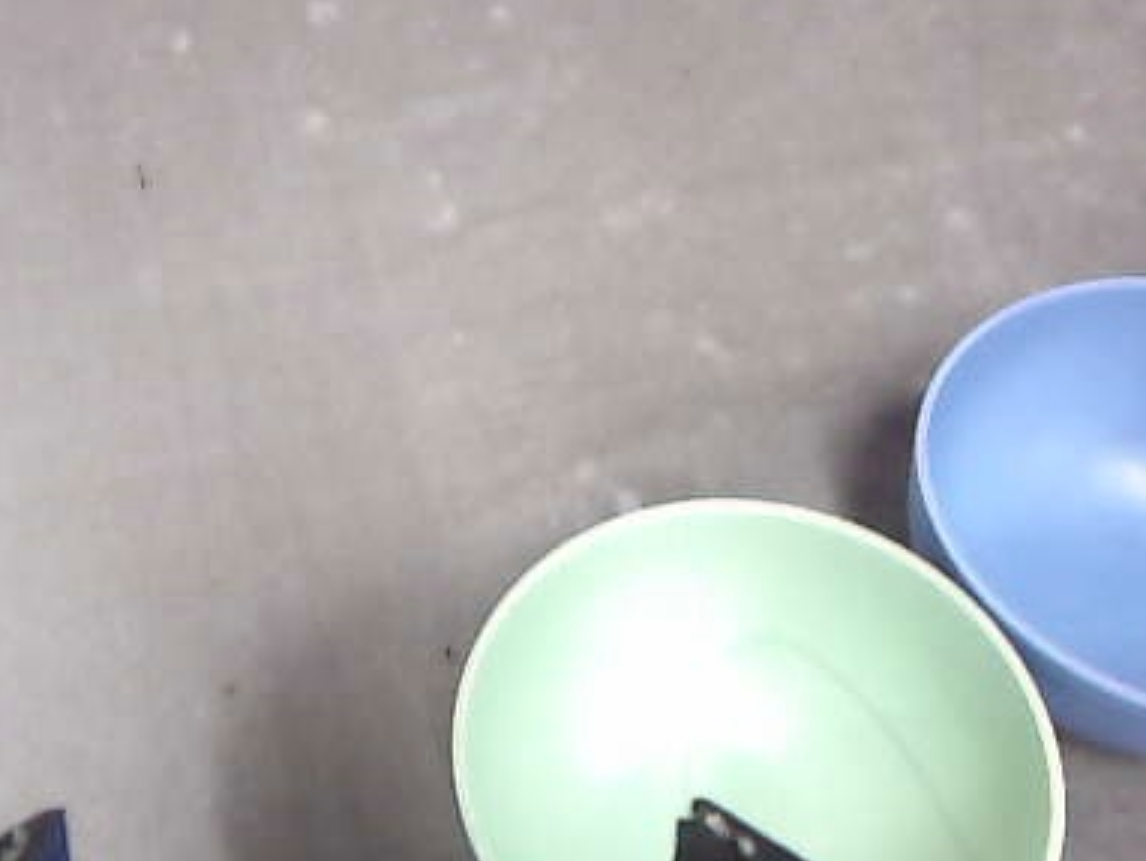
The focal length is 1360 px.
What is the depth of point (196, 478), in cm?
48.8
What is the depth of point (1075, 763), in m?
0.410
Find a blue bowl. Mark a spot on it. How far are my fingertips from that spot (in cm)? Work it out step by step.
Where the fingertips would meet: pixel (376, 849), depth ≈ 13.3 cm
Blue bowl: pixel (1111, 490), depth ≈ 45.1 cm
Ahead = object depth − fingertip depth = 45.1 − 13.3 = 31.8 cm
Right of the fingertips ≈ 24.2 cm
Down from the fingertips ≈ -5.5 cm
Distance = √(ahead² + right² + down²) = √(31.8² + 24.2² + (-5.5)²) = 40.3 cm
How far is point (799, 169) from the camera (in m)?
0.543
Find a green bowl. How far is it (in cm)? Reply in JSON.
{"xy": [763, 661], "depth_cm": 40.9}
